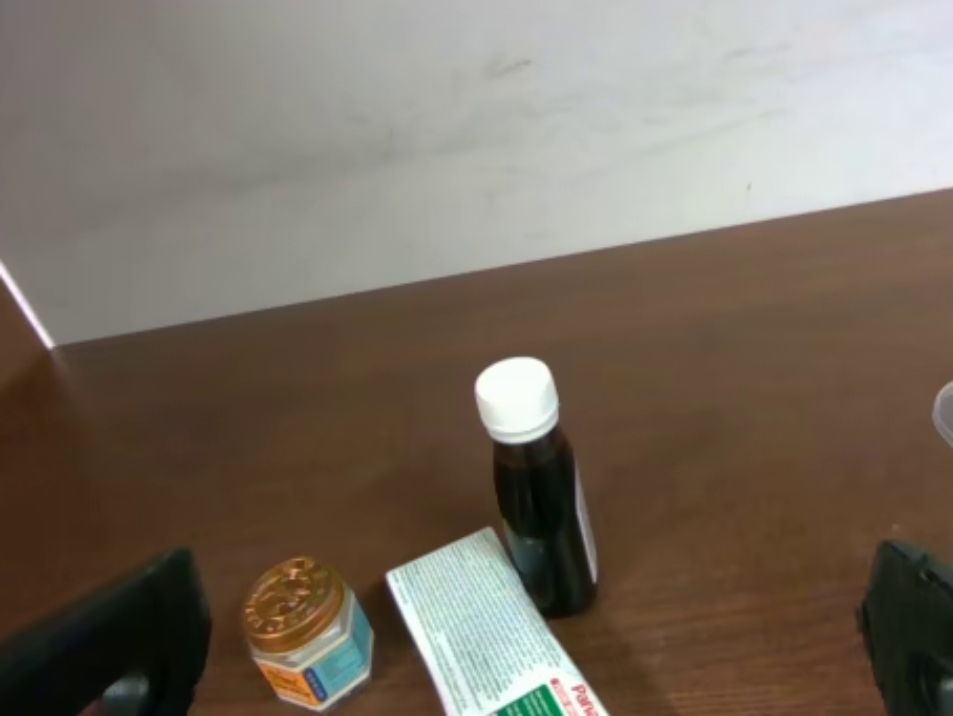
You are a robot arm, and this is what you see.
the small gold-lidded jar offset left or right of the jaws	Left 8.9 cm.
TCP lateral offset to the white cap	Left 0.8 cm.
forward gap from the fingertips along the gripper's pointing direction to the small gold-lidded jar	11.2 cm.
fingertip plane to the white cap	14.4 cm.
